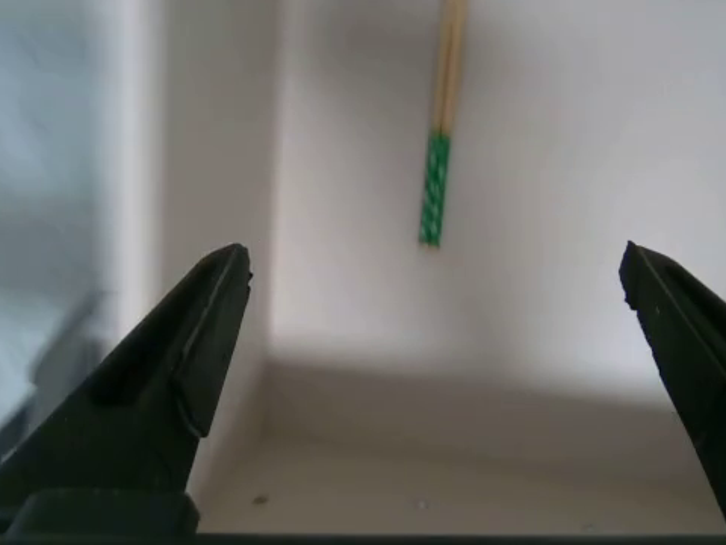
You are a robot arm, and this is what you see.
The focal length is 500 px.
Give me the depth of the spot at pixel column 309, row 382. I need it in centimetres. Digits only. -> 37.8
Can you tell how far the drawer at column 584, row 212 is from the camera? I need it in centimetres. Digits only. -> 31.7
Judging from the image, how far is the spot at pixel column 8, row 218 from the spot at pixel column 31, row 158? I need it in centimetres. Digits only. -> 10.8
